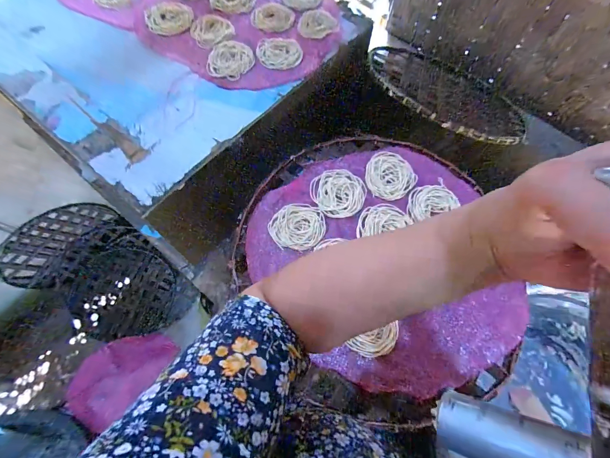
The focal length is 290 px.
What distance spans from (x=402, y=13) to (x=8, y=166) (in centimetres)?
109.8

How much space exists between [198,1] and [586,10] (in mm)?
666

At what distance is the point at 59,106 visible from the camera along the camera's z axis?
0.425 m

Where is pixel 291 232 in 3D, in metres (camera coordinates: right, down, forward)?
(-0.018, 0.004, 0.395)

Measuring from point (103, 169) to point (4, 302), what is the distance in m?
1.556

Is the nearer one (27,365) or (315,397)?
(315,397)

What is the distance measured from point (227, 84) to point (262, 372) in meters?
0.429

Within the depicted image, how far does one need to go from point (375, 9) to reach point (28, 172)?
1.078 metres

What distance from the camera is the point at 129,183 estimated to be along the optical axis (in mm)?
383

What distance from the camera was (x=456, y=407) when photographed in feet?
0.619

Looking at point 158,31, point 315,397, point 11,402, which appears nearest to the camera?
point 315,397

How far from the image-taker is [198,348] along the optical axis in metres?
0.203

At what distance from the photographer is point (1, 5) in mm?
507

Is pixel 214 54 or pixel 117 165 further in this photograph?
pixel 214 54

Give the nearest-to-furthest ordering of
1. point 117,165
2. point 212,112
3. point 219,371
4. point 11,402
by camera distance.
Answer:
point 219,371 → point 117,165 → point 212,112 → point 11,402

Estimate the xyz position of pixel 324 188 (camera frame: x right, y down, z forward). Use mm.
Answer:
(28, -59, 425)

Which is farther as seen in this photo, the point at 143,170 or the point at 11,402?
the point at 11,402

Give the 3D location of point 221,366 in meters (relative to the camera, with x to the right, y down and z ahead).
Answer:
(-0.053, 0.087, 0.187)

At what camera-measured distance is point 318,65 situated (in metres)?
0.486

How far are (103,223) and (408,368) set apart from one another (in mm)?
1268

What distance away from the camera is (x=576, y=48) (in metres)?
0.530

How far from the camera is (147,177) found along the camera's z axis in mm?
388

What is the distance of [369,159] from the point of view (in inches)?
17.94
